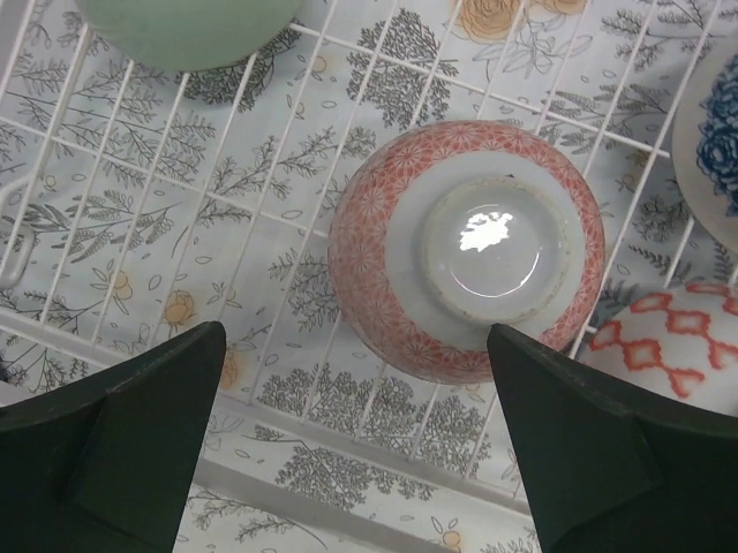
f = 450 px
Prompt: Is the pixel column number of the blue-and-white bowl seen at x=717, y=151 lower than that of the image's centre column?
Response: no

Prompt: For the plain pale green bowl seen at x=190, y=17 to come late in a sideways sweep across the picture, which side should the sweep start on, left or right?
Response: right

